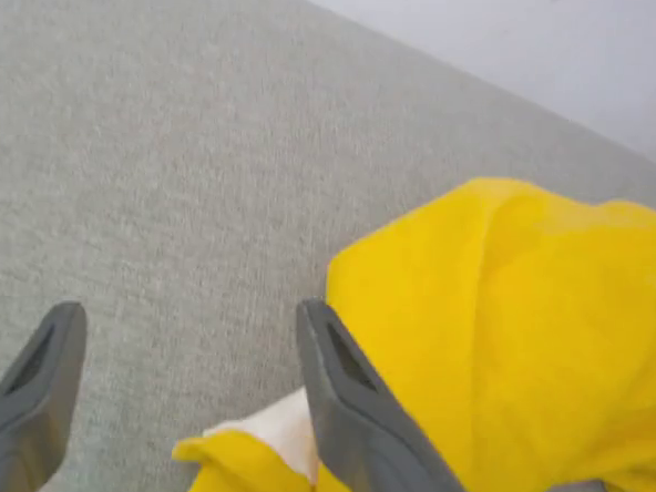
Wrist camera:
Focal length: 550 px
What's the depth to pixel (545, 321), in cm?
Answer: It's 18.5 cm away.
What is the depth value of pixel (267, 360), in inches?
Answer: The camera is 7.5 in from pixel (267, 360).
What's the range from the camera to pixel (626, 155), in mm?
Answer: It's about 476 mm away.
